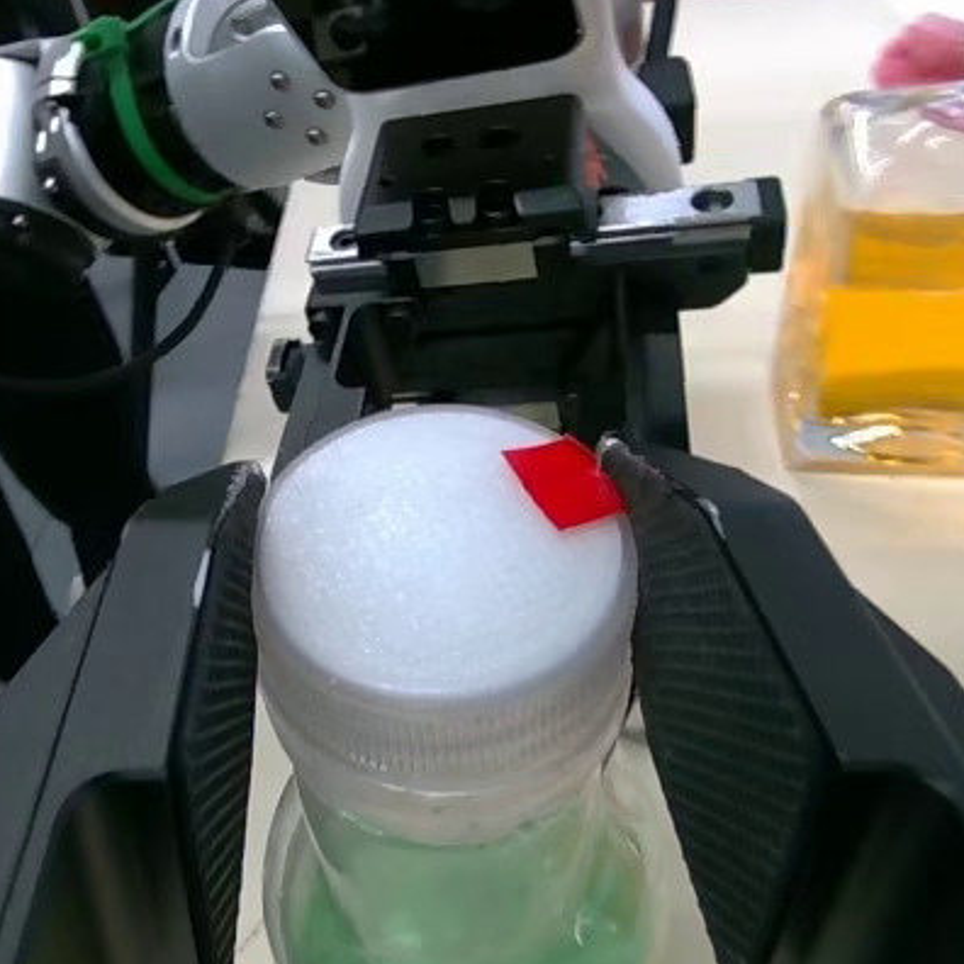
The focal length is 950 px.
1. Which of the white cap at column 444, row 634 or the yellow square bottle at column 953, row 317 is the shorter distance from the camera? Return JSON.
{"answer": "white cap"}
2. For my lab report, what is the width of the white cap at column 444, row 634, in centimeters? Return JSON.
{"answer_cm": 3}
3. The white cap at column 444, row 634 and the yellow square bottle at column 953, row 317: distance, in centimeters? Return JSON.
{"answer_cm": 27}
